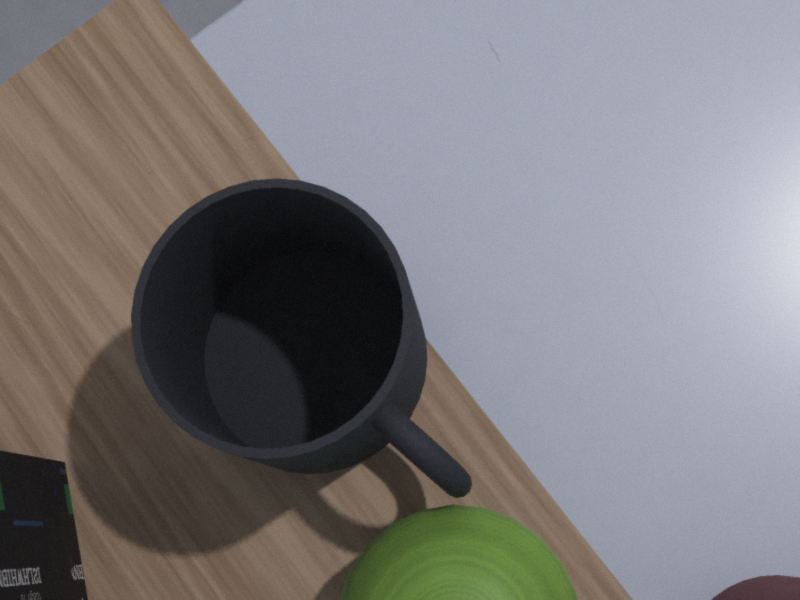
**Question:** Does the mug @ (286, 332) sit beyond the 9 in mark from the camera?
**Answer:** yes

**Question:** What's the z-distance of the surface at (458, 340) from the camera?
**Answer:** Relative to the camera, the surface at (458, 340) sits at a depth of 18.8 in.

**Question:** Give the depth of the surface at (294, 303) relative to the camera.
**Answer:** Measured from the camera, the surface at (294, 303) is 19.0 in away.

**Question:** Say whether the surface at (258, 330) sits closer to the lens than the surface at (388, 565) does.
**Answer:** no

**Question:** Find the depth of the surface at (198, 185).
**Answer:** Looking through the camera, the surface at (198, 185) is about 19.6 in away.

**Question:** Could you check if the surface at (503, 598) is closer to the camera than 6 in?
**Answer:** no

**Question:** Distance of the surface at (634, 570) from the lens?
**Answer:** The distance between the lens and the surface at (634, 570) is 18.0 in.

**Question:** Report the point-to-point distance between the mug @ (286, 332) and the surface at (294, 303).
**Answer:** A string stretched from the mug @ (286, 332) to the surface at (294, 303) would measure 0.5 in.

